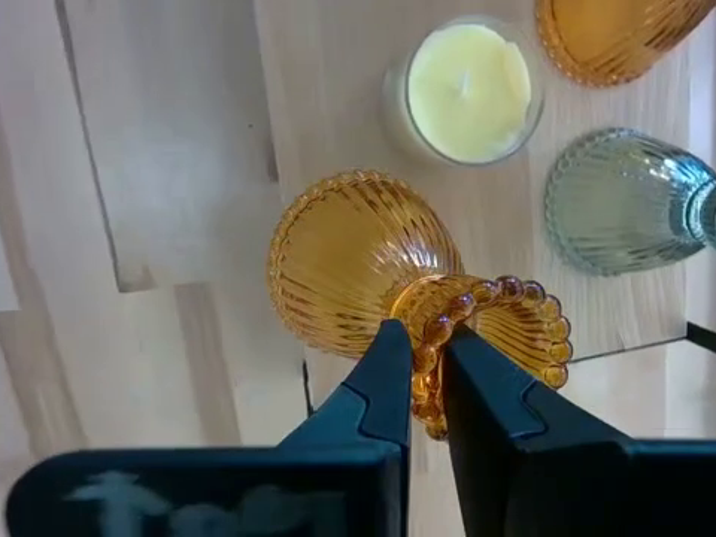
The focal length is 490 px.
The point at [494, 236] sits 23 cm from the camera.
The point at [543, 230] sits 23 cm from the camera.
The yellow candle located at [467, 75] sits 18 cm from the camera.
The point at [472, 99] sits 18 cm from the camera.
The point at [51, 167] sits 23 cm from the camera.
